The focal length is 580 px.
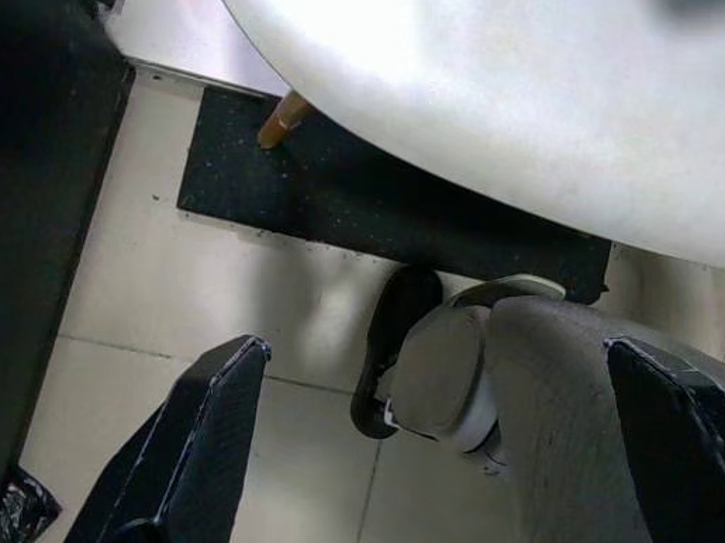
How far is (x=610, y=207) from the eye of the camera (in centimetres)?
21.9

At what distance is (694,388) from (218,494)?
7.4 centimetres

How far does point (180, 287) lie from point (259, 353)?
56.1 cm

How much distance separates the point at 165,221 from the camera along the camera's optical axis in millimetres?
638

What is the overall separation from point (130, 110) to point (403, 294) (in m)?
0.36

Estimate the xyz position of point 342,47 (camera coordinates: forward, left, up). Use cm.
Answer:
(19.3, 0.7, 7.6)

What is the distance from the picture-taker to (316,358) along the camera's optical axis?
647 mm

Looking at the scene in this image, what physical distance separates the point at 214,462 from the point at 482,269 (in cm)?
57.2

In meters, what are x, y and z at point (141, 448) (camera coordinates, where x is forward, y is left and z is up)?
(0.077, 0.029, -0.023)

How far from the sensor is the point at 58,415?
25.08 inches

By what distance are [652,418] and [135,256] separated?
62.3 centimetres

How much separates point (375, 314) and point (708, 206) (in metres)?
0.46

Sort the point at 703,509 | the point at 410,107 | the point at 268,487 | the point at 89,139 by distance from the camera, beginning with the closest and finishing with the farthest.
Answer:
1. the point at 703,509
2. the point at 410,107
3. the point at 89,139
4. the point at 268,487

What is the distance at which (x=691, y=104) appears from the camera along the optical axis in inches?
8.11

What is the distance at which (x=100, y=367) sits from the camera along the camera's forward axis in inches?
25.16

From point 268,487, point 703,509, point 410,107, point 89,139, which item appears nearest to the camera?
point 703,509

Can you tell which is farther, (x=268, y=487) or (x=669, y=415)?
(x=268, y=487)

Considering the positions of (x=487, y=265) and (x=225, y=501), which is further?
(x=487, y=265)

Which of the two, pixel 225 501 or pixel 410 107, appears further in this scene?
pixel 410 107

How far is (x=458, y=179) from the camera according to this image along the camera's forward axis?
0.22 metres

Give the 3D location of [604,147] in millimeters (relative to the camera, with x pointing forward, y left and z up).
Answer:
(206, -89, 46)

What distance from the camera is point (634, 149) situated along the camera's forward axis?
20.7 centimetres

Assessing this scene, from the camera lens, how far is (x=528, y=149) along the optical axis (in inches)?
8.16
